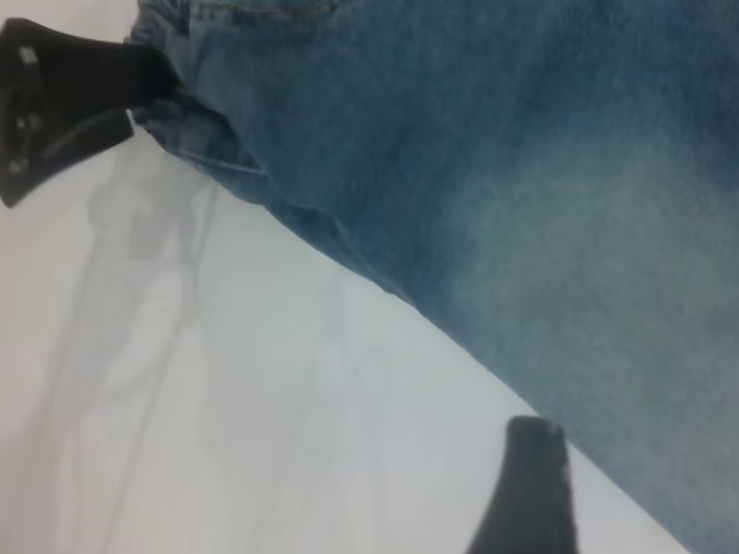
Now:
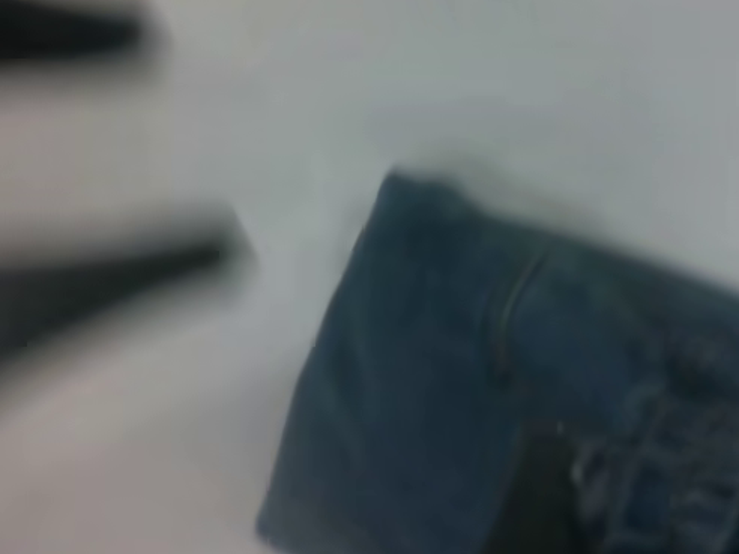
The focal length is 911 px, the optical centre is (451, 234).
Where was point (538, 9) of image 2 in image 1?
out of view
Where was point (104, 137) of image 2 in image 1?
[159, 172]
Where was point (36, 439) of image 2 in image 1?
[132, 521]
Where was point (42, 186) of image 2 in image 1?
[112, 242]
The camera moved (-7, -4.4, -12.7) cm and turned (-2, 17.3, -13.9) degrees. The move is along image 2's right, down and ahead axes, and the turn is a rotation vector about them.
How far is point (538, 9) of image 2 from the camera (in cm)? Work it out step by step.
In image 1: out of view, so can't triangulate
Depth by eye: about 48.1 cm
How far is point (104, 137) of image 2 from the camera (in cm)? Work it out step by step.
In image 1: (159, 172)
Lens distortion: small
With the camera's turn undone = (159, 172) rotated by (2, -17.3, 13.9) degrees = (-154, 11)
Parallax in x = -154 - 104 = -258 px
Pixels from centre = -154 - 451 = -605 px
Depth = (focal length * move right - pixels from centre * move ahead) / parallax = (911 * (-7) - (-605) * (-12.7)) / (-258) = (-6377 - 7683.5) / (-258) = -14060.5 / (-258) = 54.5 cm
